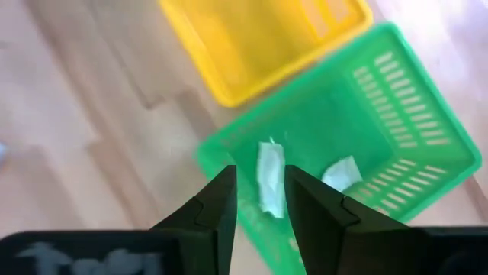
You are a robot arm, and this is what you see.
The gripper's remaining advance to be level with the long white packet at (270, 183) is 8.0 centimeters.
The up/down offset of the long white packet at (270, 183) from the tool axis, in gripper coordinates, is 5.1 centimeters down.
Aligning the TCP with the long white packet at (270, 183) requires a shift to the right.
